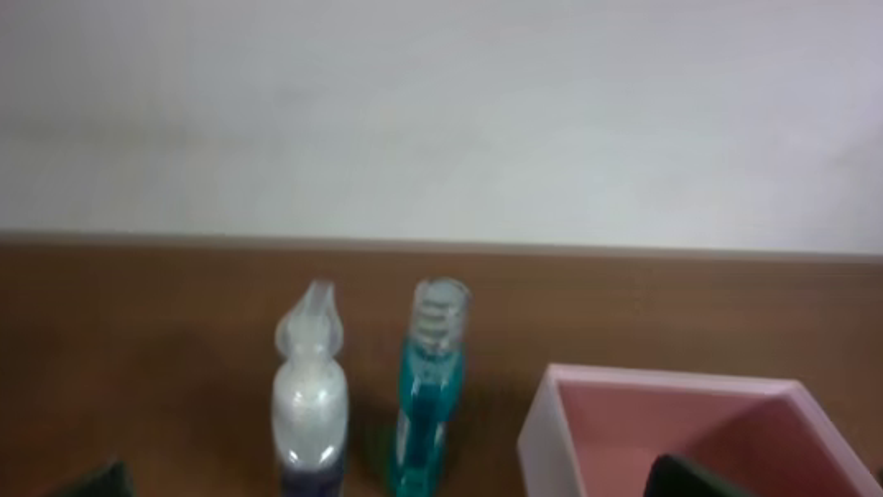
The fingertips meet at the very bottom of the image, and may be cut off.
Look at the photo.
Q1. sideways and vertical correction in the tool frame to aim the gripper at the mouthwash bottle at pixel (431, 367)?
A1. 0.02 m right, then 0.11 m down

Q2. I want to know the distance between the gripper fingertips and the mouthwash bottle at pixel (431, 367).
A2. 0.22 m

